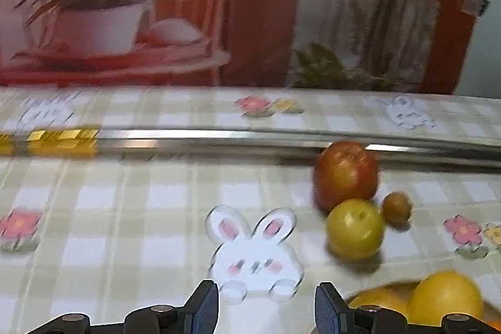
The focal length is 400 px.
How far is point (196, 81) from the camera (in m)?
0.681
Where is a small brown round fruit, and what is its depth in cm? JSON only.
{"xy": [396, 203], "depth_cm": 34.0}
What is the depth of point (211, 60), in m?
0.662
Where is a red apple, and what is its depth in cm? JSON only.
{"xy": [345, 169], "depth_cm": 32.6}
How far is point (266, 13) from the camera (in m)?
0.621
